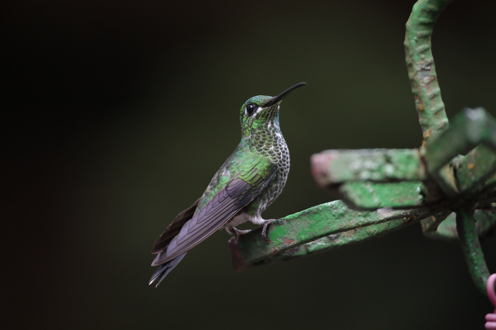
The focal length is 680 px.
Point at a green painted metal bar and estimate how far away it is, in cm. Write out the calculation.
Position in the image: (310, 230)
Edges: (231, 249), (433, 210)
Apparent size = √((433 - 231)² + (249 - 210)²) = 206 px
True size ≈ 8.8 cm
Distance from the camera = focal length · true size / apparent size = 680 · 8.8 / 206 = 29.0 cm
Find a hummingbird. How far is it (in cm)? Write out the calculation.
Position in the image: (232, 186)
Edges: (157, 286), (305, 82)
Apparent size = √((305 - 157)² + (286 - 82)²) = 252 px
True size ≈ 12.7 cm
Distance from the camera = focal length · true size / apparent size = 680 · 12.7 / 252 = 34.3 cm
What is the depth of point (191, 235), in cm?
31.2
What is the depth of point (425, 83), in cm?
25.9
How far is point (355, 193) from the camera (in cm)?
22.5
